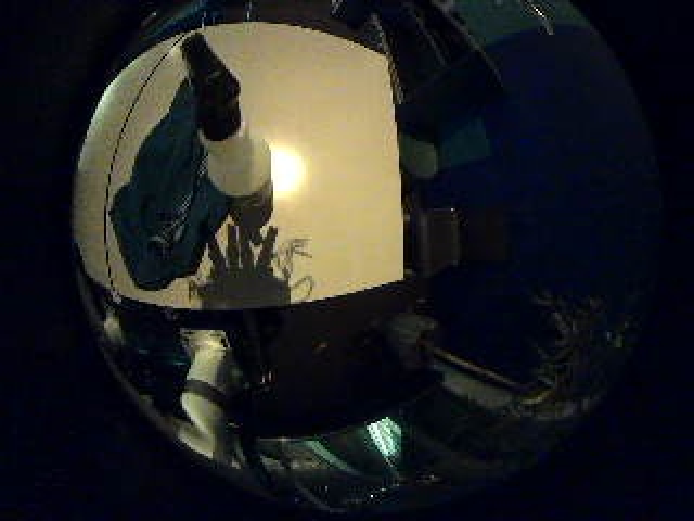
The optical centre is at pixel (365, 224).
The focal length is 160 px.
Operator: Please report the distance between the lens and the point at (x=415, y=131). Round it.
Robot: It's roughly 129 cm from the lens.
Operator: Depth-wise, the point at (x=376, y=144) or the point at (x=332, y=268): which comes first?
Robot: The point at (x=332, y=268) is the nearer one.
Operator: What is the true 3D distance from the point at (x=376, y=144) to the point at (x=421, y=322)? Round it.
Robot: About 160 cm, straight-line.
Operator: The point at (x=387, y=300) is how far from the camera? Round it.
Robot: About 153 cm.
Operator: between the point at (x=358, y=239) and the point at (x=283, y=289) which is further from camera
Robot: Farther: the point at (x=358, y=239)
